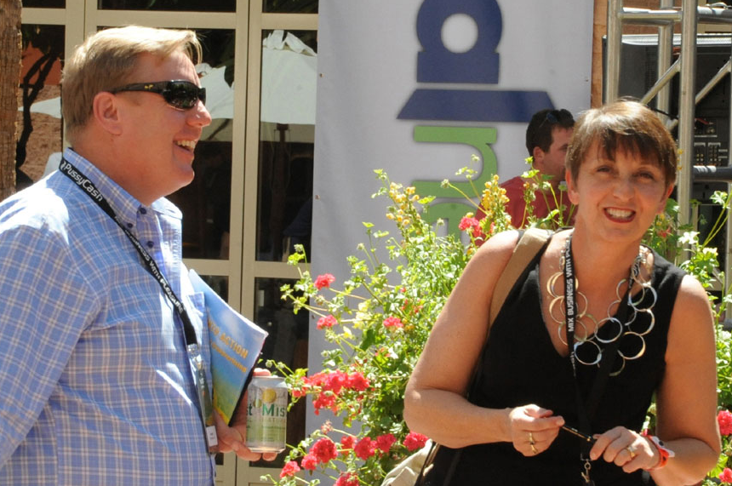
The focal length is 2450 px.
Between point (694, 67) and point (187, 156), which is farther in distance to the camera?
point (694, 67)

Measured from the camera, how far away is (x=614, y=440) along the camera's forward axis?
168 inches

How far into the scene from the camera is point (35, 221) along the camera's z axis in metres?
3.94

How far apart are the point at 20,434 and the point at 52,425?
17cm

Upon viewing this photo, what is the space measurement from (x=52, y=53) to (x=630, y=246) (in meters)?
10.7

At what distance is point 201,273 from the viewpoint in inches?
597

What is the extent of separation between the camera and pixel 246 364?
4.62m

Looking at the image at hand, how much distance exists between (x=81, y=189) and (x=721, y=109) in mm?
7628

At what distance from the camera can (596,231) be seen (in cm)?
470

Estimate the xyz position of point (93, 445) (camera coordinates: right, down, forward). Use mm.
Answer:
(-443, 329, 3972)

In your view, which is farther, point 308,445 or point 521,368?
point 308,445

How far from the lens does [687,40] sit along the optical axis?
10.1 m

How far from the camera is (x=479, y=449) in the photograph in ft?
15.1

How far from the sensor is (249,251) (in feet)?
49.1

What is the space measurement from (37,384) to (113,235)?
1.29 feet

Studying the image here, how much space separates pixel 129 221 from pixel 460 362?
0.75 m

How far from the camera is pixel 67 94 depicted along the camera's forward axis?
440 centimetres

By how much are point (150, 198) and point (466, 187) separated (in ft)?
27.0

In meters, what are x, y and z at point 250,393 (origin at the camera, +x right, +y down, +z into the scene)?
(-0.23, 0.30, 4.89)

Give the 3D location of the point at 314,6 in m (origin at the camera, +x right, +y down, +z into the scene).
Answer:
(-0.31, -1.43, 14.83)

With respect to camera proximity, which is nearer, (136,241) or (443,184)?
(136,241)

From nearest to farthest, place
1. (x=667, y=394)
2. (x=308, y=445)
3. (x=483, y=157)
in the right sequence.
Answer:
1. (x=667, y=394)
2. (x=308, y=445)
3. (x=483, y=157)

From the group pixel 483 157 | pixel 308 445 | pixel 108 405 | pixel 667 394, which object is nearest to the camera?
pixel 108 405
